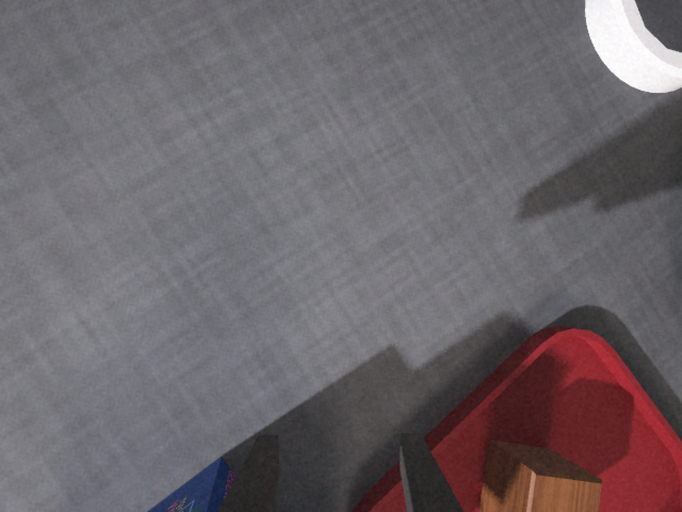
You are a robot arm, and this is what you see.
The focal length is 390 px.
> Distance, the surface at (x=231, y=178) to the cube near (x=536, y=481) (millimetres)?
189
> What is the distance between the camera and the cube near (x=536, y=481) (millimetres)?
163
> What is the distance between the surface at (x=279, y=168) and the surface at (x=402, y=31), measured point to point (millimetres)?
100
> Between the surface at (x=201, y=92) and the surface at (x=366, y=109), what's the distance (millimetres)?
81
> How far away from the viewer does the surface at (x=279, y=168) sit (millimetres)?
190
> what's the real distance the surface at (x=48, y=160) to the surface at (x=451, y=236)
In millimetres, please.
193
> is the surface at (x=231, y=178) further away than 400 millimetres from cam
True or false?
False
